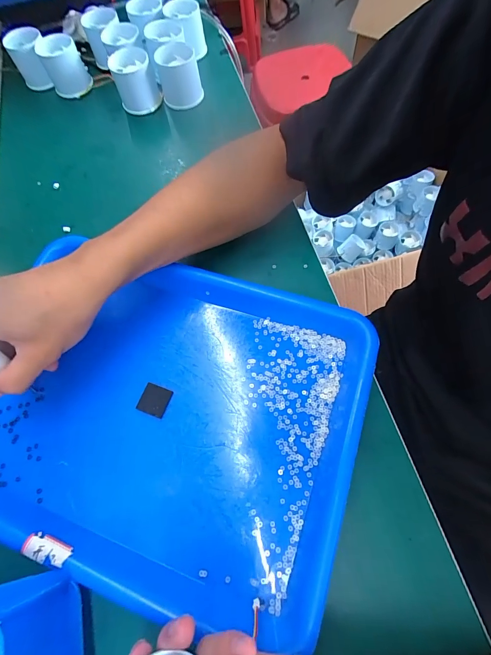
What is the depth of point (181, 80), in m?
0.400
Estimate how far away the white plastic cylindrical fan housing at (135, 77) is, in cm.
42.9
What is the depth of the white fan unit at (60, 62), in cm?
45.6
